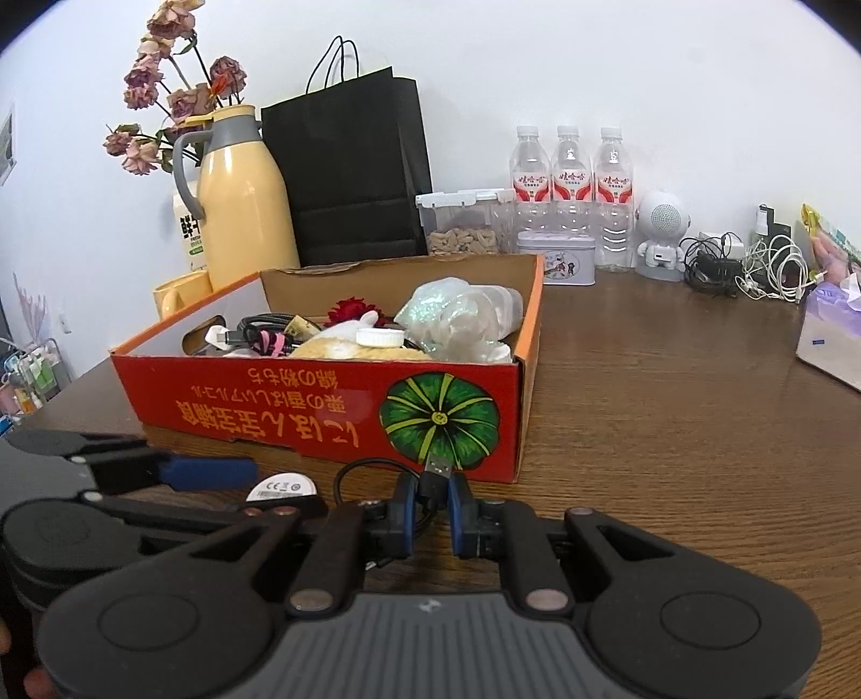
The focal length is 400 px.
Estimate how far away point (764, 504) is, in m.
0.151
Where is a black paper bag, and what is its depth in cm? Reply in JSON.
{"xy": [348, 147], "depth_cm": 49.6}
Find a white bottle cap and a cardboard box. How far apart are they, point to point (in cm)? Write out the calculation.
White bottle cap: at (366, 336), depth ≈ 24.0 cm
Cardboard box: at (339, 411), depth ≈ 20.2 cm
Gap across the image ≈ 4.4 cm
Depth gap = 24.0 - 20.2 = 3.8 cm
Straight-line distance = √(gap across the image² + depth gap²) = √(4.4² + 3.8²) = 5.8 cm
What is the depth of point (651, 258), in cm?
51.6
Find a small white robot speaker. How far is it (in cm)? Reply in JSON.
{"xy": [662, 216], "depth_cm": 46.5}
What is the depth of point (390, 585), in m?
0.154
